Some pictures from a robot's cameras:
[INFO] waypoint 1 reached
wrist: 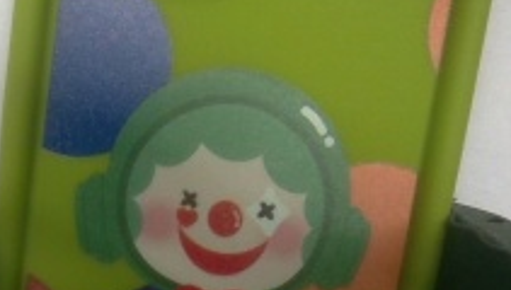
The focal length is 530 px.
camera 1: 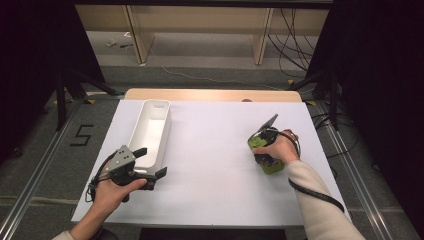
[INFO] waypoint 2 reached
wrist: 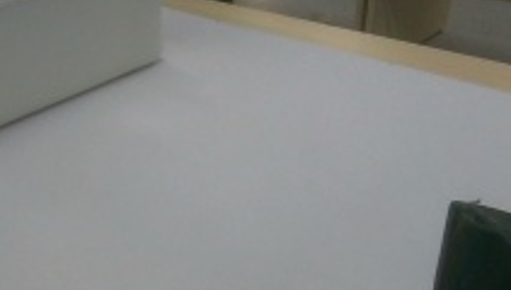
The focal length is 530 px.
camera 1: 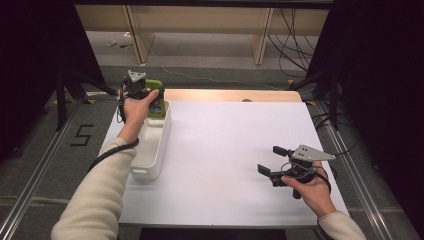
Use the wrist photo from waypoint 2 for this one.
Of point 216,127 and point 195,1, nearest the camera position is point 216,127.
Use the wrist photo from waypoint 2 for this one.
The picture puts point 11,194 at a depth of 12.4 inches.
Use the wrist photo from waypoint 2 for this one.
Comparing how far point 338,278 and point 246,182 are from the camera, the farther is point 246,182.
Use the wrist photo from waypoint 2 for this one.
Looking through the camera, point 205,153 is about 14.0 inches away.
